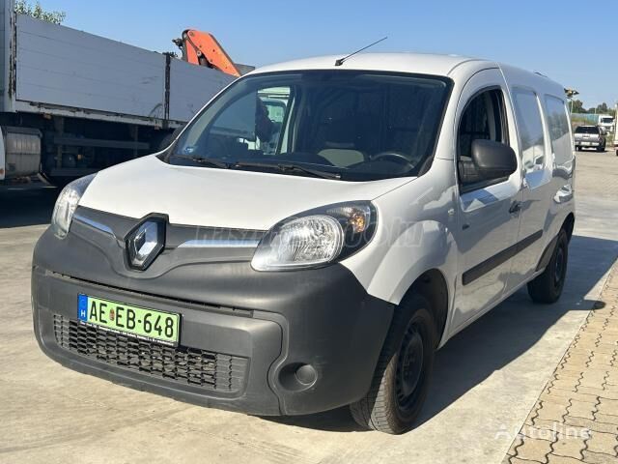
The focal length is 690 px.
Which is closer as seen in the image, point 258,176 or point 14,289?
point 258,176

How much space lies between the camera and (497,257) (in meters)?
4.11

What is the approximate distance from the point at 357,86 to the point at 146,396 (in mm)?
2049

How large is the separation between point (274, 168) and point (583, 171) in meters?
24.8

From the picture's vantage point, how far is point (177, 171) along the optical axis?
3514mm

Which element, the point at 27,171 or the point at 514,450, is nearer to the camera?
the point at 514,450

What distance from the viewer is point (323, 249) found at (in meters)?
2.76

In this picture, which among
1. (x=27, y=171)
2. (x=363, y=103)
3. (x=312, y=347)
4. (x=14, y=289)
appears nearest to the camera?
(x=312, y=347)

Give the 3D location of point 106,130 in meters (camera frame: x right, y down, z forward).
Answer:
(-3.37, -1.70, 11.45)

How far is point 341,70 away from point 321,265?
1.73 meters

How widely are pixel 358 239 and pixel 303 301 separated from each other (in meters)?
0.36

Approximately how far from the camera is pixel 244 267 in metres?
2.71

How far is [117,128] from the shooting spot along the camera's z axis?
38.2 ft

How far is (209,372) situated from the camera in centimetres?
279

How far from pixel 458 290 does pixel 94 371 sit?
6.03 ft

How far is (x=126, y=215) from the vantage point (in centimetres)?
301

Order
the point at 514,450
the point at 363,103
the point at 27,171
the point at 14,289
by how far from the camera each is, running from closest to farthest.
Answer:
the point at 514,450
the point at 363,103
the point at 14,289
the point at 27,171

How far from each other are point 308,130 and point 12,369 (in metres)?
2.16

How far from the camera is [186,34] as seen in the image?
15469mm

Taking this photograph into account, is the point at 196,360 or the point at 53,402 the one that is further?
the point at 53,402

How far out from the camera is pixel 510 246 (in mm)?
4328

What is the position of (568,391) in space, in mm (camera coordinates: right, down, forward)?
(1499, 924, 3969)

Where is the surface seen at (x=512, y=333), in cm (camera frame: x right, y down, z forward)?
(153, 76, 515)
